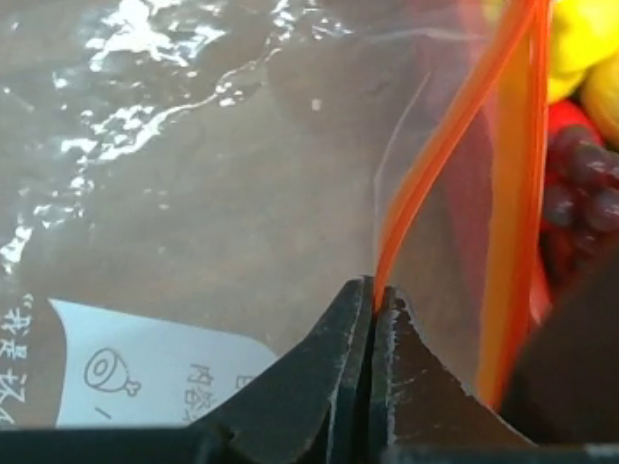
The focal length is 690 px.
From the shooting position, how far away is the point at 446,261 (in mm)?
379

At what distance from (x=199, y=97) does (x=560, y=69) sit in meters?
0.171

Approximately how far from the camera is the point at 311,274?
36.3cm

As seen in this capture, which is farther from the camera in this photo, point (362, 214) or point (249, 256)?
point (362, 214)

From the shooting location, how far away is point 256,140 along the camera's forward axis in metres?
0.346

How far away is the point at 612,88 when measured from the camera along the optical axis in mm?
328

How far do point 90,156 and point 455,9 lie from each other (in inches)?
7.10

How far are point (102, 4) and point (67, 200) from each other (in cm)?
8.9

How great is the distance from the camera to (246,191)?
345 millimetres

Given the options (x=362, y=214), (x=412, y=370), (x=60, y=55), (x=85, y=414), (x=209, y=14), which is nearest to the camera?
(x=412, y=370)

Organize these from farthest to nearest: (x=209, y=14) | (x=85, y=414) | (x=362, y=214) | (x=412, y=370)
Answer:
(x=362, y=214) > (x=209, y=14) > (x=85, y=414) > (x=412, y=370)

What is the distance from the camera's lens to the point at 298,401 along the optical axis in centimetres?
8.5

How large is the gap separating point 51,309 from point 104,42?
11.8cm

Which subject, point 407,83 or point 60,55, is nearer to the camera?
point 60,55

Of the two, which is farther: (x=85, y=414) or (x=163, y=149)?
(x=163, y=149)

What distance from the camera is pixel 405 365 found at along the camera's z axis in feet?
0.316

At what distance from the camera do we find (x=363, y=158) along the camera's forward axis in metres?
0.367

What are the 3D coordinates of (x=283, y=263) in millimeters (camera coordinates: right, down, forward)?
(-12, 16, 355)

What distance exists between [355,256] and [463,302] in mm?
69

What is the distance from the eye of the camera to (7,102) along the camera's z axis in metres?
0.299

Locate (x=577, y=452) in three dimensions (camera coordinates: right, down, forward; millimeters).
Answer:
(13, 11, 32)

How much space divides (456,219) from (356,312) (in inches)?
10.08

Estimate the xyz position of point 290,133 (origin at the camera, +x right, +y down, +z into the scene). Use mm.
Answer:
(-9, -50, 353)
